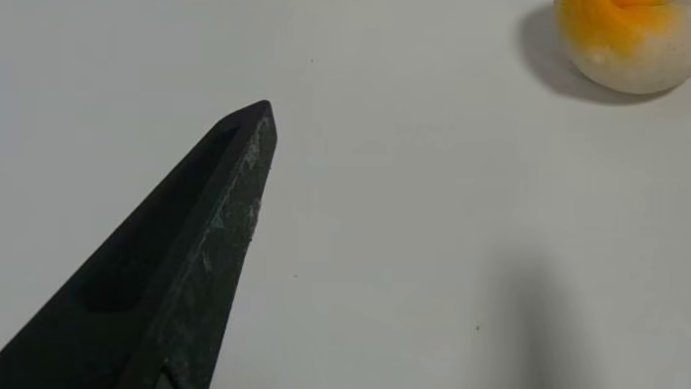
Operator: How far from the camera would you say the spot at pixel (196, 181) is?
Options: 13.3 in | 4.0 in | 24.2 in | 7.3 in
Robot: 4.0 in
Operator: how much farther is the spot at pixel (364, 272) compared to the spot at pixel (199, 354)
Options: 7.9 in | 13.4 in | 4.7 in | 22.6 in
Robot: 4.7 in
Operator: The spot at pixel (627, 101) or the spot at pixel (287, 26), which one's closer?
Options: the spot at pixel (287, 26) | the spot at pixel (627, 101)
Robot: the spot at pixel (627, 101)
